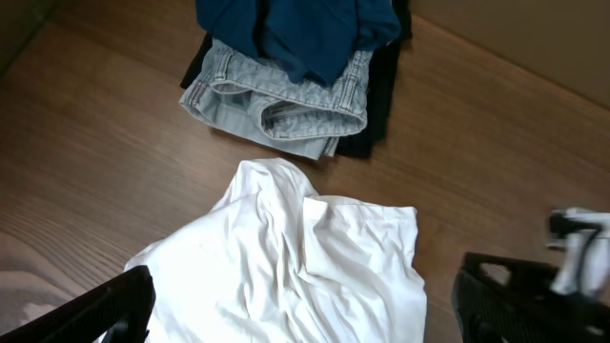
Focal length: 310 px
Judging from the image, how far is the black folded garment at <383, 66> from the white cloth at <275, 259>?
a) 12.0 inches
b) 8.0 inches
a
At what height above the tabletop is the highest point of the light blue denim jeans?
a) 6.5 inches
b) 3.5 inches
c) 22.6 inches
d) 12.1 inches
b
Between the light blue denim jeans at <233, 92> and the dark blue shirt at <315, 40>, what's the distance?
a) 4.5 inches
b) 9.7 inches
a
